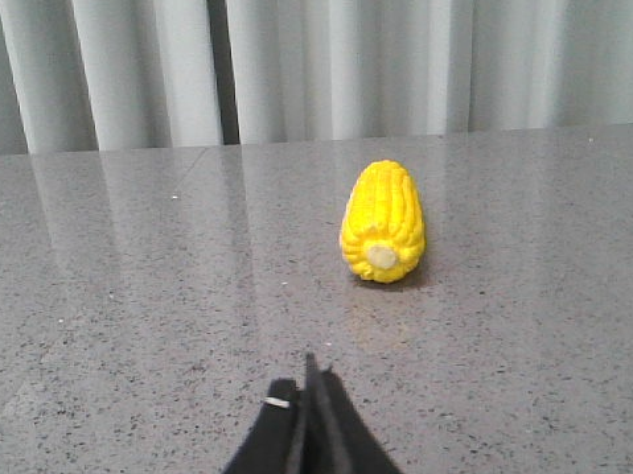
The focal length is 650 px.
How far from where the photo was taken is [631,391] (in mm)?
286

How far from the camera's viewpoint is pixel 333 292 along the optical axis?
391 millimetres

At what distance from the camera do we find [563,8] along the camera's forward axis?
0.72 m

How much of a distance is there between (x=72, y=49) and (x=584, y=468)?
735 mm

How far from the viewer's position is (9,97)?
0.80 metres

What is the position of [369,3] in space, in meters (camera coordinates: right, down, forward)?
(0.057, -0.254, 0.718)

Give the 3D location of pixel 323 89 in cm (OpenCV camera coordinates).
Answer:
(0.7, -17.2, 76.0)

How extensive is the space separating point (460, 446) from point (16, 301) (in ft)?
0.94

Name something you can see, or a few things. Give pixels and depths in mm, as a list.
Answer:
- corn (382,222): 376 mm

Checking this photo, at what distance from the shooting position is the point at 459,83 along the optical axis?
0.74 metres

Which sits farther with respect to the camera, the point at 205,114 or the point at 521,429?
the point at 205,114

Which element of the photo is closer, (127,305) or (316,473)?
(316,473)

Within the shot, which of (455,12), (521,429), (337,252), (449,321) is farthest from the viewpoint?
(455,12)

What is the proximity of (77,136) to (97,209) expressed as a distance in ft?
0.95

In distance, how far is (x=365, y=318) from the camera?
359 millimetres

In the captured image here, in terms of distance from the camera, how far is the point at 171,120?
31.42 inches

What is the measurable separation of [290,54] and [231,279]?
1.351ft

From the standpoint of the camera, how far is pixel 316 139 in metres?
0.79
